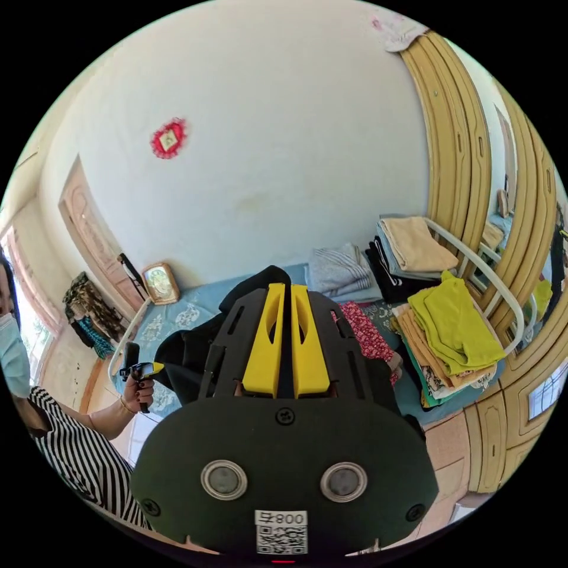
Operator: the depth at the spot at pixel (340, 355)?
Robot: Around 6.9 centimetres
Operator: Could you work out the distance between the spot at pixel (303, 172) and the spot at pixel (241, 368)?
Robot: Around 91.2 centimetres
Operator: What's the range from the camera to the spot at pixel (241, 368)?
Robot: Around 6.4 centimetres
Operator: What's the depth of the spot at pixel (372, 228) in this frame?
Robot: Around 90.3 centimetres
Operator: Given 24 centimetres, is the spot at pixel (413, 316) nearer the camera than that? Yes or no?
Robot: No
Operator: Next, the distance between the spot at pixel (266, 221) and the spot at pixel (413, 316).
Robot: Around 84.5 centimetres
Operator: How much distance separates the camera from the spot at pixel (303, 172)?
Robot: Around 72.2 centimetres
